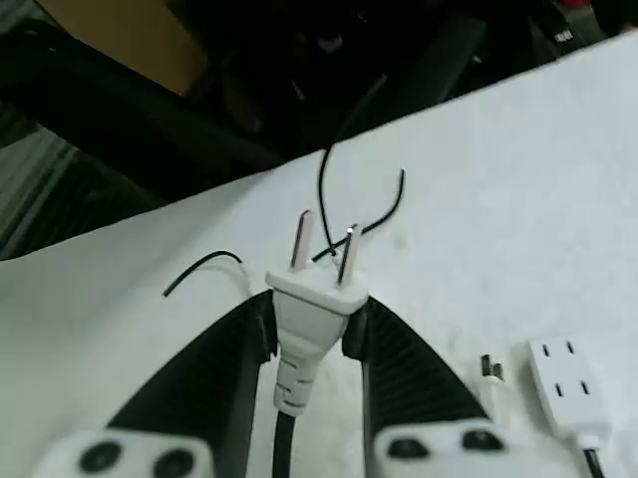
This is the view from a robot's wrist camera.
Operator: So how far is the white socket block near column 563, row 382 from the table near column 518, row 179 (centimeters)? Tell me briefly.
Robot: Somewhere around 16.3 cm.
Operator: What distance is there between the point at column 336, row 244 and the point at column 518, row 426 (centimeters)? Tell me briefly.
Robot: Close to 19.2 cm.
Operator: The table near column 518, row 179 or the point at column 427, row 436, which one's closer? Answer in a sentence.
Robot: The point at column 427, row 436 sits closer.
